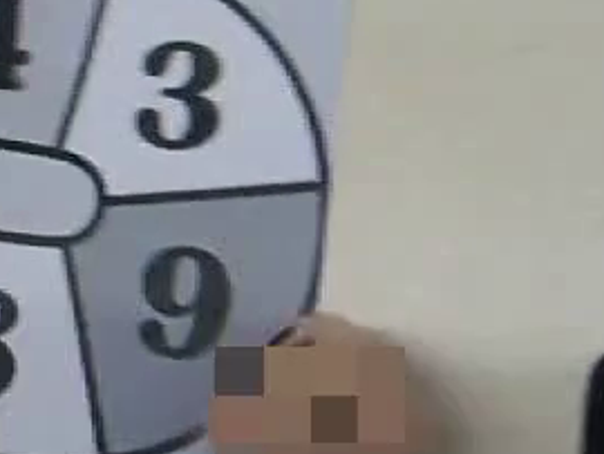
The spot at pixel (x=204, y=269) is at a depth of 22.1 cm.
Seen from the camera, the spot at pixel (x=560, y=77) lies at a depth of 20.9 cm.
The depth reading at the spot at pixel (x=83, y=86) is 23.2 cm.
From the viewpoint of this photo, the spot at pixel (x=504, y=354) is 20.5 cm away.
